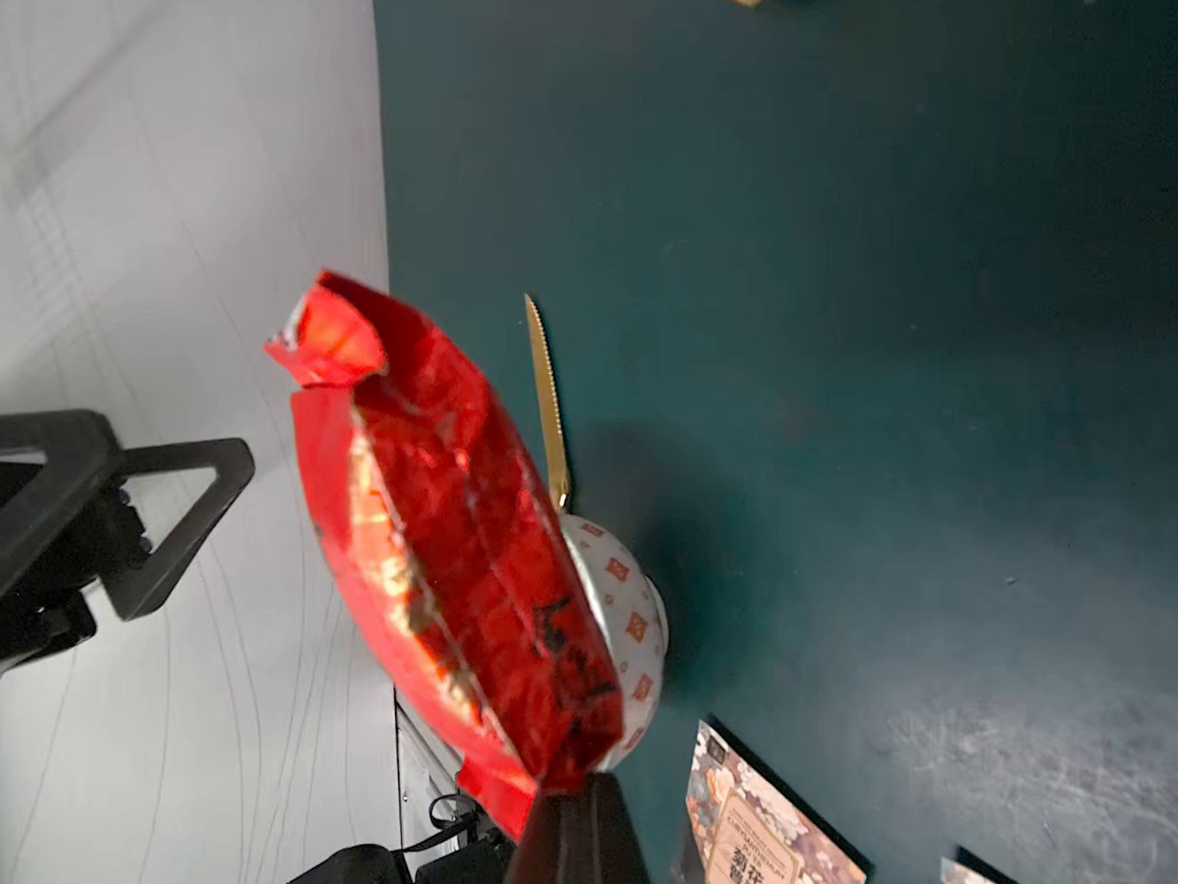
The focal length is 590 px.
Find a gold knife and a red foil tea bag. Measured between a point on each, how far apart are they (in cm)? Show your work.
Gold knife: at (537, 328), depth: about 35.3 cm
Red foil tea bag: at (425, 494), depth: about 7.6 cm
Offset across the image: about 8.3 cm
Depth offset = 35.3 - 7.6 = 27.7 cm
Straight-line distance = sqrt(offset across the image^2 + depth offset^2) = sqrt(8.3^2 + 27.7^2) = 28.9 cm
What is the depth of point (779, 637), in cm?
22.0
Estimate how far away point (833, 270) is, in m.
0.197
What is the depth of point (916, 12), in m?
0.172
